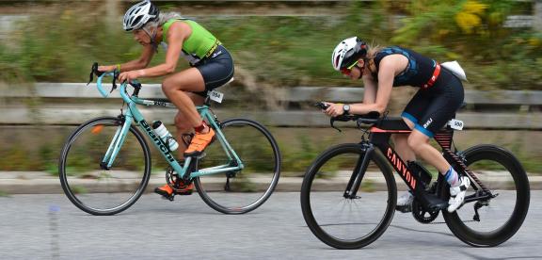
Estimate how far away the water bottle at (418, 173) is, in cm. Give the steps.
Edge pixels: (407, 161), (430, 183)
Actual size ≈ 22.9 cm
Size in pixels = √((430 - 407)² + (183 - 161)²) = 32 px
Focal length ≈ 1770 px
Distance = focal length × actual size / size in pixels = 1770 × 22.9 / 32 = 1266.7 cm
